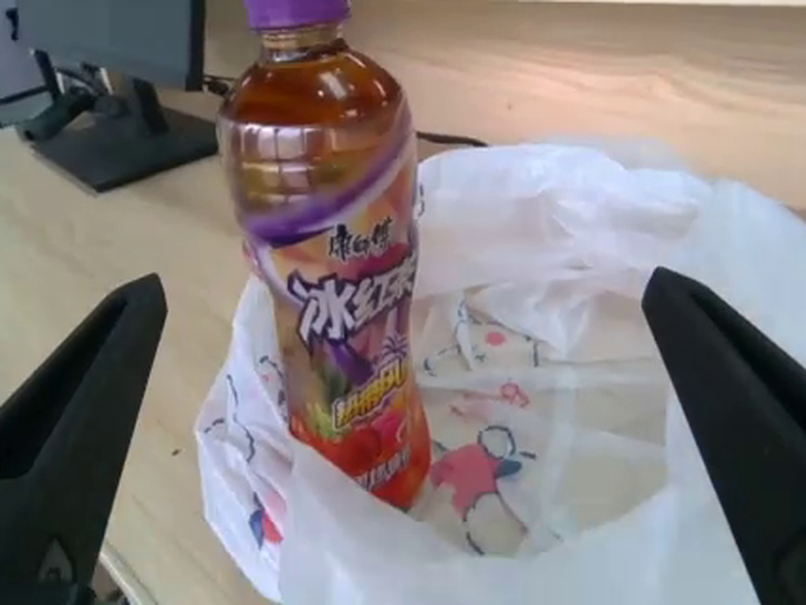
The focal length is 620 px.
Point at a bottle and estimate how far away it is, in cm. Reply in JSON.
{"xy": [315, 125], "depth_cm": 17.5}
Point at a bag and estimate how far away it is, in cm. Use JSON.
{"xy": [521, 522], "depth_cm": 26.5}
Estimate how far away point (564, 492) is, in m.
0.27
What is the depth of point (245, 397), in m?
0.26
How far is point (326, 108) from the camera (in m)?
0.17
